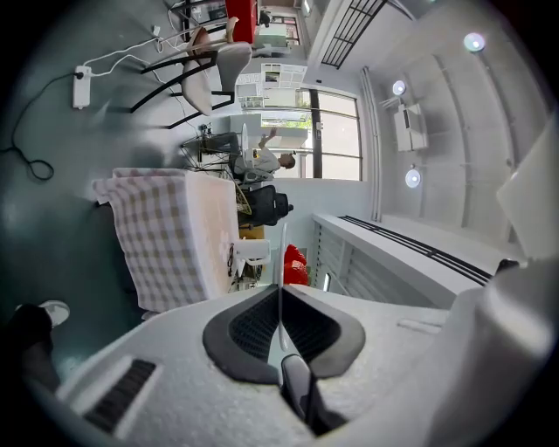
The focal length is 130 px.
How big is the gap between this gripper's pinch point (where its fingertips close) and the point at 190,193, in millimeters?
428

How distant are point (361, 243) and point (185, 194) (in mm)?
2316

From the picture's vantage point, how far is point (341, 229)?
2.614m

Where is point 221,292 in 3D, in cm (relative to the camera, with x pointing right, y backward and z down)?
(-29.6, -59.0, 36.8)

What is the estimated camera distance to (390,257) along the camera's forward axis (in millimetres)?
1313

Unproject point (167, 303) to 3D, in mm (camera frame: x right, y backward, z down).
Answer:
(-530, -447, 391)

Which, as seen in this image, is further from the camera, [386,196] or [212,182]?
[386,196]

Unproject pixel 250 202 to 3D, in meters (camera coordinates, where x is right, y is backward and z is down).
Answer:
(-0.390, -1.712, -0.239)

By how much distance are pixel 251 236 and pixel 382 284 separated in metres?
3.630

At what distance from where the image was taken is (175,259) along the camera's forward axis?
396 mm

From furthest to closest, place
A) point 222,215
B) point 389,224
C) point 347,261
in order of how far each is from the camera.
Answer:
point 389,224 > point 347,261 > point 222,215

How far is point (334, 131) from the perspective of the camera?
13.684 ft

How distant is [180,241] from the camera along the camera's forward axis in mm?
384

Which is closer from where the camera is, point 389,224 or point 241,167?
point 241,167

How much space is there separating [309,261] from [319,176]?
3.207 metres

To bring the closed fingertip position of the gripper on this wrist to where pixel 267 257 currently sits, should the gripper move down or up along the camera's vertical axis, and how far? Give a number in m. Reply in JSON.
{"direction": "down", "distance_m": 0.194}

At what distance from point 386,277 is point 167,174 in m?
2.588

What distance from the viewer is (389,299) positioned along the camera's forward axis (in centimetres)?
145.5

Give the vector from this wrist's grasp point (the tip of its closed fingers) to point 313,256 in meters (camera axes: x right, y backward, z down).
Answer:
(1.274, -4.750, 1.303)

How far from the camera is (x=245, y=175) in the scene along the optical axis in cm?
164.2

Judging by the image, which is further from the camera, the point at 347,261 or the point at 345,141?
the point at 345,141

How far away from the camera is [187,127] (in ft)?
3.742

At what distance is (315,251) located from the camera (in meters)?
4.791

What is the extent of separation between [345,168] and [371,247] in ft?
12.973

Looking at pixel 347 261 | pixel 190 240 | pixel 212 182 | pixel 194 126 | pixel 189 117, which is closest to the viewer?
pixel 190 240

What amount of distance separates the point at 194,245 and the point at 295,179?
162.66 inches

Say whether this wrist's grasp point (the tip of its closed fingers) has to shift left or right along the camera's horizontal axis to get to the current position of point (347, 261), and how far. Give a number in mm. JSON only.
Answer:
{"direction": "right", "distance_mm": 1485}
